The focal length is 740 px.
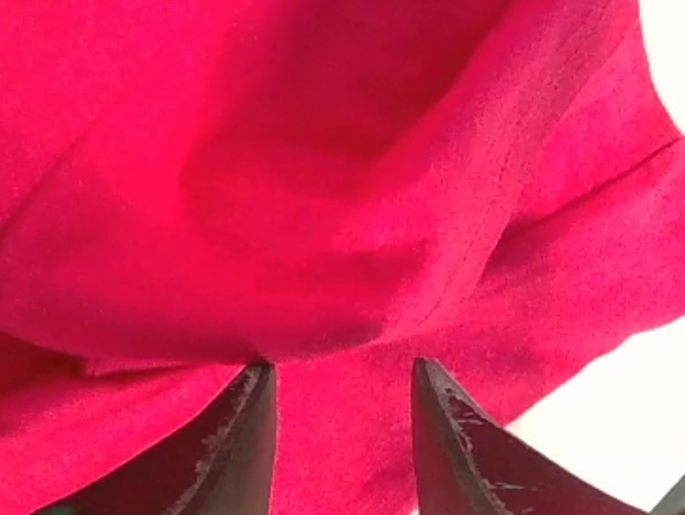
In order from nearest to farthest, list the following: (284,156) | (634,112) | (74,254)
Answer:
1. (74,254)
2. (284,156)
3. (634,112)

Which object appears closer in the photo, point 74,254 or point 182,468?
point 182,468

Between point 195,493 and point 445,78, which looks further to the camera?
point 445,78

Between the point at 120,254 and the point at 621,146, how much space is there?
0.538 ft

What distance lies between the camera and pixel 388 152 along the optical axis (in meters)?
0.157

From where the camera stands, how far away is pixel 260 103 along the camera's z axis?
6.12 inches

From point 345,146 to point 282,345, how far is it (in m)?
0.046

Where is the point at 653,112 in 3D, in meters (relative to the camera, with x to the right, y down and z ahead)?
(0.101, -0.047, 0.240)

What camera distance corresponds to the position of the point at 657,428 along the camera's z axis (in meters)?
0.344

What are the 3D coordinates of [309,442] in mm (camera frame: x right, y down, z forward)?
(-8, 46, 186)

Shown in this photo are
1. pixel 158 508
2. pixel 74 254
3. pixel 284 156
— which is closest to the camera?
pixel 158 508

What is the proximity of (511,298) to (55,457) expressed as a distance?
13.1 centimetres

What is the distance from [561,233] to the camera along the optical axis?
0.723 ft

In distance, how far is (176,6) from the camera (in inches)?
5.44

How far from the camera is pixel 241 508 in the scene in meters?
0.110

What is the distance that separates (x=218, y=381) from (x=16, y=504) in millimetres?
46

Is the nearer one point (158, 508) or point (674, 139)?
point (158, 508)

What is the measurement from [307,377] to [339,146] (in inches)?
2.29

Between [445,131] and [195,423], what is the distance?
8.2cm

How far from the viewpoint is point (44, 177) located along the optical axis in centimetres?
13.0

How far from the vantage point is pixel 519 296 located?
21.7 cm

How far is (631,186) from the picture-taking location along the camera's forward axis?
0.233m

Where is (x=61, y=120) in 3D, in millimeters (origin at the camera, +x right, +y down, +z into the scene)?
(-49, -24, 129)
